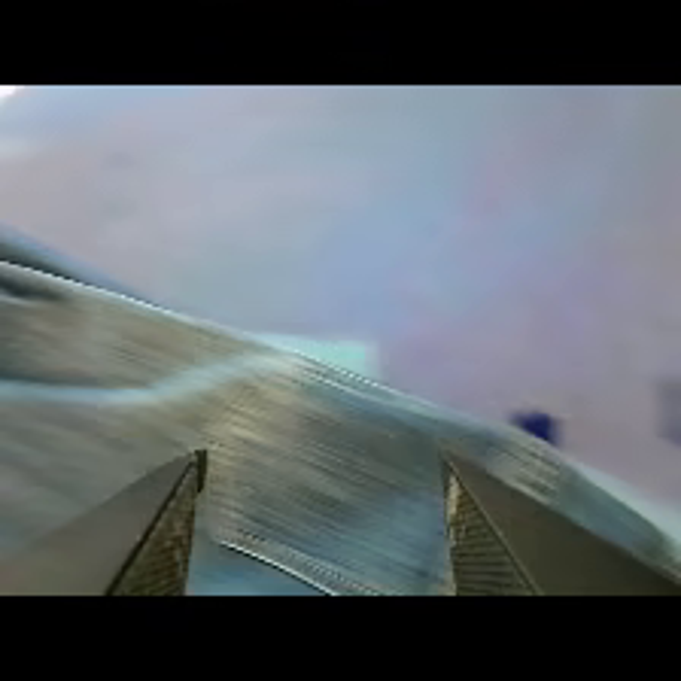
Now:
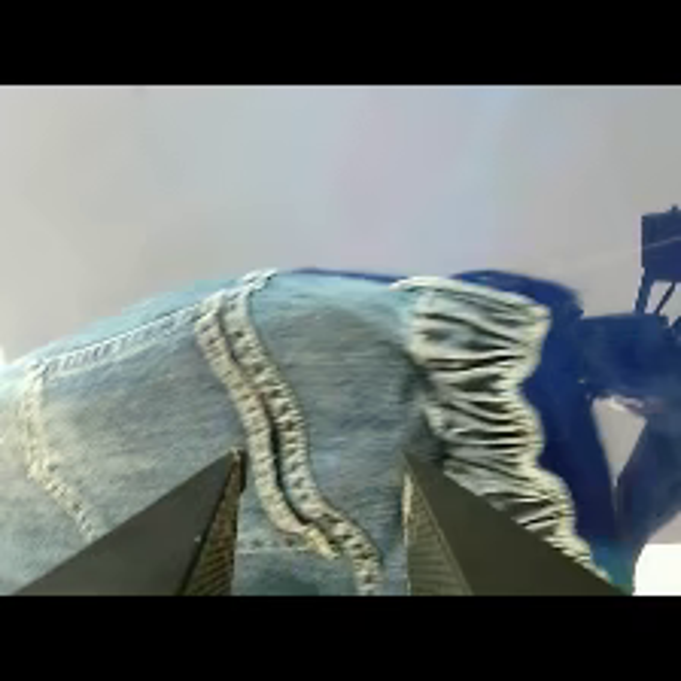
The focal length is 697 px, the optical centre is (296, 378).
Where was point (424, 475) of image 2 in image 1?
on the gripper
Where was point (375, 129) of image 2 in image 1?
[544, 120]
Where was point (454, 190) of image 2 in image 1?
[604, 178]
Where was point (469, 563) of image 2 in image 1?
on the gripper
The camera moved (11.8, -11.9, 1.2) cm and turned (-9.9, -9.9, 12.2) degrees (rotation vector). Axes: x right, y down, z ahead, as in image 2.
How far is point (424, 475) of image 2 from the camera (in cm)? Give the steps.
Same point in image 1: it moves with the camera, so can't triangulate
Depth by eye: about 14.0 cm
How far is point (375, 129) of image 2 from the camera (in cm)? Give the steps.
Same point in image 1: (544, 120)
Lens distortion: small
With the camera's turn undone = (544, 120) rotated by (9.9, 9.9, -12.2) degrees = (634, -127)
Parallax in x = 634 - 375 = 259 px
Pixels from centre = 634 - 296 = 338 px
Depth = (focal length * move right - pixels from centre * move ahead) / parallax = (697 * 11.8 - 338 * 1.2) / 259 = (8224.6 - 405.6) / 259 = 7819 / 259 = 30.2 cm
